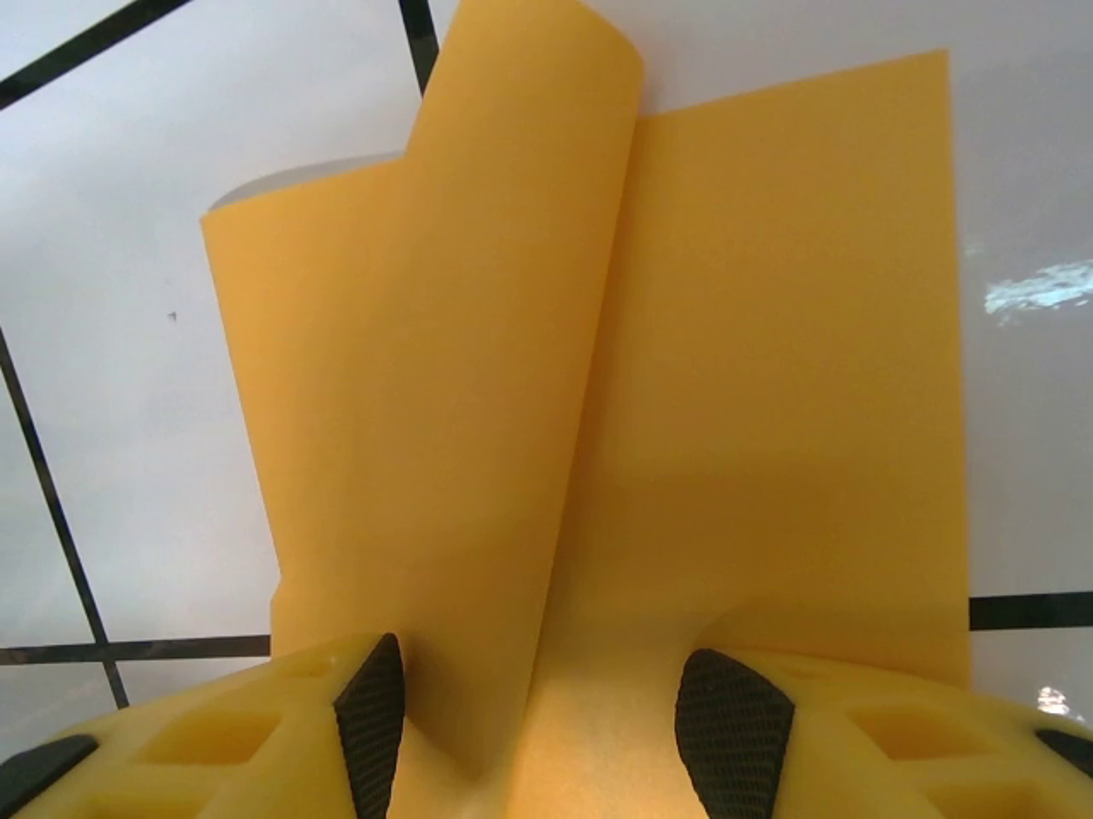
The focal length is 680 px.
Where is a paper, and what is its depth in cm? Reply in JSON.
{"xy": [760, 482], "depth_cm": 7.1}
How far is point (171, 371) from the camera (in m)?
0.10
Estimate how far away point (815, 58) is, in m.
0.06
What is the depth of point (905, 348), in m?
0.07
